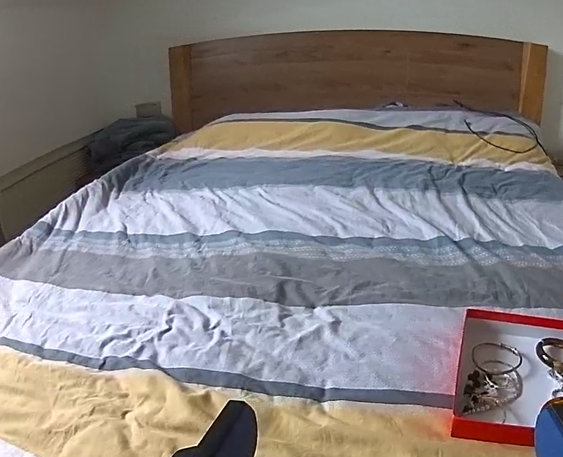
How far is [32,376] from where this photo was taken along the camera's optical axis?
22.30 inches

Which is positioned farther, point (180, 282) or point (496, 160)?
point (496, 160)

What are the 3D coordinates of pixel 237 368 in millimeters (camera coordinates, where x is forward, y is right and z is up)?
(552, -64, -182)

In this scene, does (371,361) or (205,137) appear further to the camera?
(205,137)

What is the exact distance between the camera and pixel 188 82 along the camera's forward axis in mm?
2139

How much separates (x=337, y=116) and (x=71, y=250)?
114.3 cm

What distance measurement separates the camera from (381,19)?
1837 mm

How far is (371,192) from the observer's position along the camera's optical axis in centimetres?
114.3

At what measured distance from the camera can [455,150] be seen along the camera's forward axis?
4.922 ft

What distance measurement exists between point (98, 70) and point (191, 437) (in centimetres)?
226.3

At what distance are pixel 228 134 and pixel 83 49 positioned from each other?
107.7 cm

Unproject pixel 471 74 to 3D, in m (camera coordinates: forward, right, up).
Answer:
(1.773, 0.829, 0.746)

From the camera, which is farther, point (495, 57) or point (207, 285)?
point (495, 57)

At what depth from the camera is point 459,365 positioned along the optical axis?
0.459 metres

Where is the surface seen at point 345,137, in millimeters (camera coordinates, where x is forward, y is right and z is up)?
(1626, 233, 351)

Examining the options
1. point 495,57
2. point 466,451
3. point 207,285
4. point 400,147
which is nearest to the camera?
point 466,451

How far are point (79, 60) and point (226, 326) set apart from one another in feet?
6.566

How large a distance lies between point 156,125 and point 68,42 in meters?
0.690

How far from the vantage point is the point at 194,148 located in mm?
1734

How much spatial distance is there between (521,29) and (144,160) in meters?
1.773

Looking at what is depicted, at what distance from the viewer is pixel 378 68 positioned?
1884mm

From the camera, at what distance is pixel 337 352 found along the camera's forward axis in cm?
56.3

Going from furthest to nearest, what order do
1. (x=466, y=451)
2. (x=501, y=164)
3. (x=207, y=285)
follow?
(x=501, y=164) → (x=207, y=285) → (x=466, y=451)
